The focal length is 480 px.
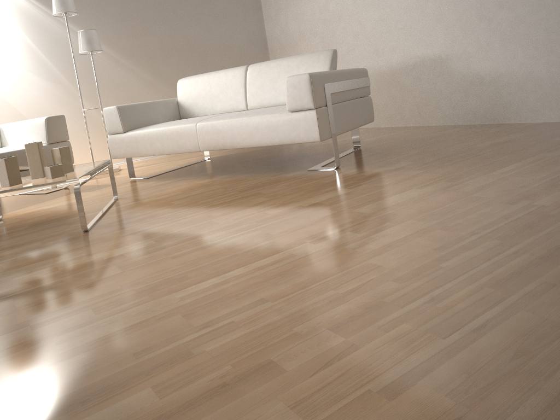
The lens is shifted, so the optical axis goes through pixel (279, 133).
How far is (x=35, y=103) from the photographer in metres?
4.62

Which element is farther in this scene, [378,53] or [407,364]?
[378,53]

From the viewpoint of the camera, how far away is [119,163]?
199 inches

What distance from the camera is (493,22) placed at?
357 centimetres

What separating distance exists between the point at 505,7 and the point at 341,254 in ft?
9.29

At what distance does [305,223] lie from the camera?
178 cm

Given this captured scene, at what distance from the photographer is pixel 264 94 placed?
3538mm

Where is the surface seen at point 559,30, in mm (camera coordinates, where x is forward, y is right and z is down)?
(3203, 1871, -689)

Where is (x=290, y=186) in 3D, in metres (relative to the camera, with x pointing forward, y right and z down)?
(2.51, 0.05, 0.28)

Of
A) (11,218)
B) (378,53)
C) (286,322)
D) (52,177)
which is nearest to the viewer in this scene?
(286,322)

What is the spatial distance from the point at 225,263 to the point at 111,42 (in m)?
4.11

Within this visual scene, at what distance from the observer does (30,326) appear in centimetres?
124

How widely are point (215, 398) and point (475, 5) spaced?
3572 millimetres

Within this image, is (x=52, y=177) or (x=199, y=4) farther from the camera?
(x=199, y=4)

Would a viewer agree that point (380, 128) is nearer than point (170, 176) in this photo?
No

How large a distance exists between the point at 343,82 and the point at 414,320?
2141 millimetres

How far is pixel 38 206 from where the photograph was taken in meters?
3.13

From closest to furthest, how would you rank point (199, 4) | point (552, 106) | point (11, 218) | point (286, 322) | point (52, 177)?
point (286, 322) < point (52, 177) < point (11, 218) < point (552, 106) < point (199, 4)

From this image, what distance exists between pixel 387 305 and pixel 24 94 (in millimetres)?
4481

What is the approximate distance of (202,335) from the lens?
1050 mm

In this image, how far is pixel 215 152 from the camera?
476 centimetres

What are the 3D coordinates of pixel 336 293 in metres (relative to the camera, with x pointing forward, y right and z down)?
(1.15, 0.14, 0.39)

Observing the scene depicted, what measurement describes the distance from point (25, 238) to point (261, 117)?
1374 mm
